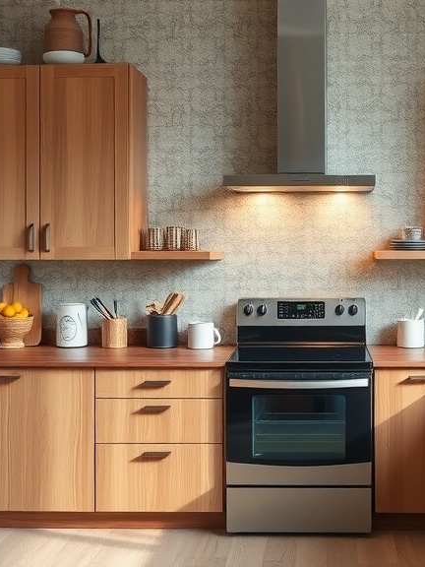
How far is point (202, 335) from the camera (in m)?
4.03
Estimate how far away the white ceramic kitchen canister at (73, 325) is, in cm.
406.6
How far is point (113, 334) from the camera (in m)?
4.05
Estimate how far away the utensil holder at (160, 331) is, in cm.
403.5
